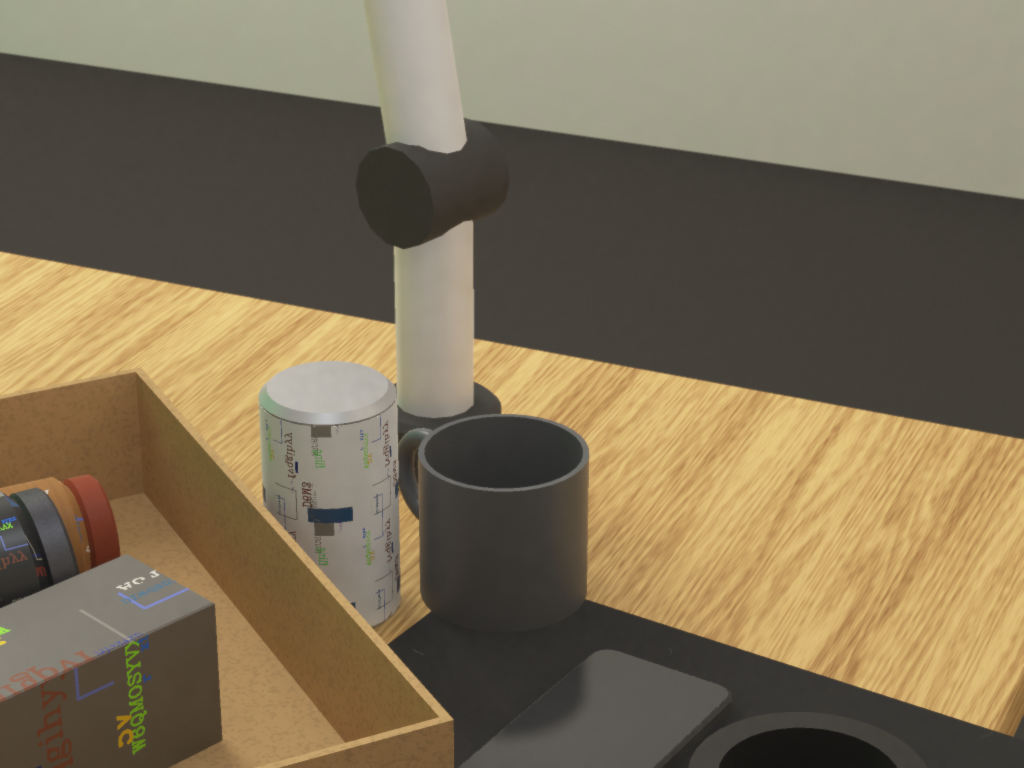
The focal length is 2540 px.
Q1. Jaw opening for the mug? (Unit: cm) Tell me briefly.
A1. The mug: about 8 cm.

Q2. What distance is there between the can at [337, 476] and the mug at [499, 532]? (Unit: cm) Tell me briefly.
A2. Roughly 8 cm in a straight line.

